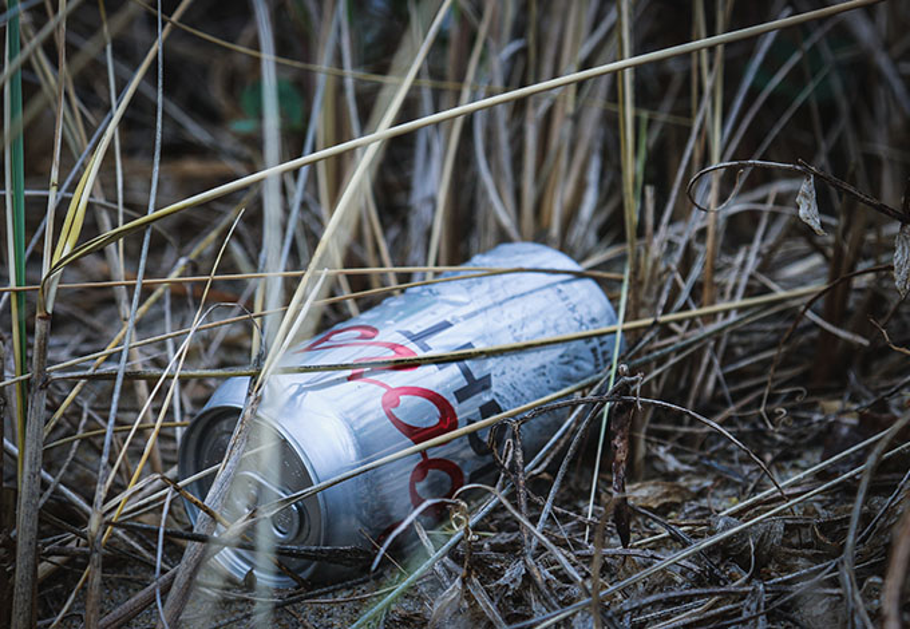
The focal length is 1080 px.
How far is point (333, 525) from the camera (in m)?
0.352
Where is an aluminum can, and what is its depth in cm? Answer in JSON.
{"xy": [400, 404], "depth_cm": 36.6}
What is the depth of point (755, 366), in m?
0.484
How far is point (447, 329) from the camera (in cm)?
39.4
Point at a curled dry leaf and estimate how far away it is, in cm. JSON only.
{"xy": [902, 260], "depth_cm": 33.7}
